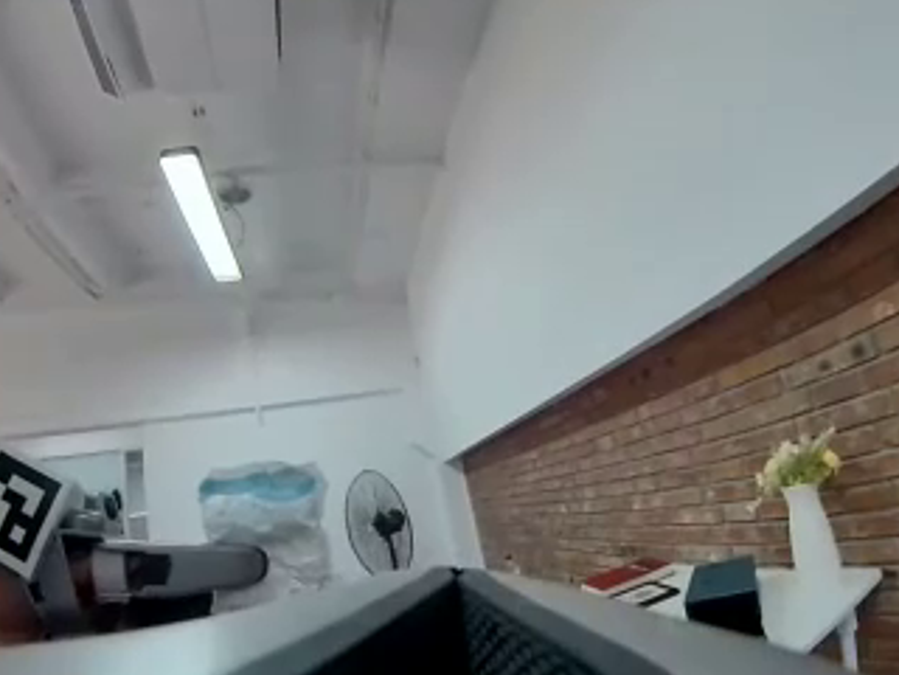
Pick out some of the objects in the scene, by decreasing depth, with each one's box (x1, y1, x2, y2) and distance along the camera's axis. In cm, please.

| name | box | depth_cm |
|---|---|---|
| black electric fan | [346, 470, 413, 574] | 283.1 |
| fluorescent ceiling light | [160, 149, 242, 281] | 183.1 |
| black box | [685, 557, 764, 636] | 71.5 |
| white flower vase | [781, 484, 843, 579] | 65.9 |
| white side table | [607, 565, 882, 672] | 61.7 |
| clear plastic bag | [199, 461, 332, 610] | 27.6 |

